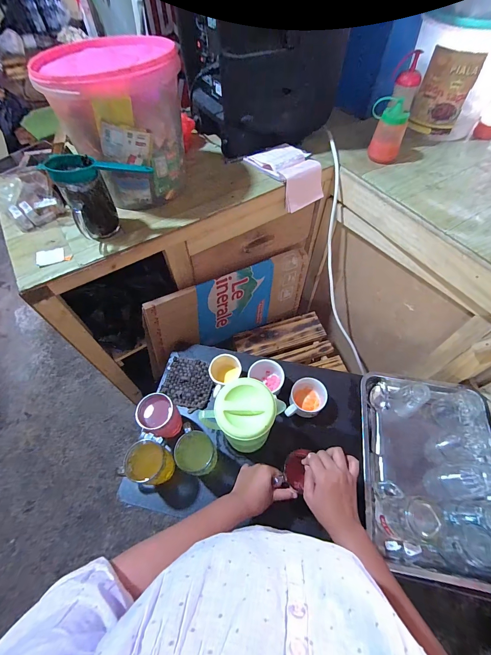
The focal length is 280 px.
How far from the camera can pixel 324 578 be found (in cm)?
25.9

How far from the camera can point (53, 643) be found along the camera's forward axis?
0.230m

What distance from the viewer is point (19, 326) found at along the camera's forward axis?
1723 millimetres

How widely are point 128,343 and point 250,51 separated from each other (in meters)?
0.727

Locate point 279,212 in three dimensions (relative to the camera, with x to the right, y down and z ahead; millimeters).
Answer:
(90, -302, 751)

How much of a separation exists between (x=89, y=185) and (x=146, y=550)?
1.982ft

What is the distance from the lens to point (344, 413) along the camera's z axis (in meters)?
0.709

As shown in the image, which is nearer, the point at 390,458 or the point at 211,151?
the point at 390,458

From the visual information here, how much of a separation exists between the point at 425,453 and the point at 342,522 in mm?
378

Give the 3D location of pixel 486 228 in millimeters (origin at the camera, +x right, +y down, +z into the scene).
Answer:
(509, -208, 601)

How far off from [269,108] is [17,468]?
1.783 meters

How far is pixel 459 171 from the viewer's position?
71.8 cm

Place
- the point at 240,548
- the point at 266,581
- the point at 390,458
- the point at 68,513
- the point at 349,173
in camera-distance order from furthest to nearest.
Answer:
the point at 68,513 > the point at 349,173 > the point at 390,458 > the point at 240,548 > the point at 266,581

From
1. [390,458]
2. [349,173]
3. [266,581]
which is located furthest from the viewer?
[349,173]

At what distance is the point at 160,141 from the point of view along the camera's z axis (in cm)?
56.6

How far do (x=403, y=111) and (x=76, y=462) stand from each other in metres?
1.766

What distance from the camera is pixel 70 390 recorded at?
59.66 inches

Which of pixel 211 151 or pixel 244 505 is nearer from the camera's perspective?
pixel 244 505

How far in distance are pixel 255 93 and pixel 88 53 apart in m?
0.342

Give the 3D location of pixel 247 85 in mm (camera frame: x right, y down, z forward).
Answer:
(5, -531, 624)

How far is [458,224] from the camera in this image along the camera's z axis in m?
0.608

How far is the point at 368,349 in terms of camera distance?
3.302 ft

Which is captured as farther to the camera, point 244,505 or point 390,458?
point 390,458
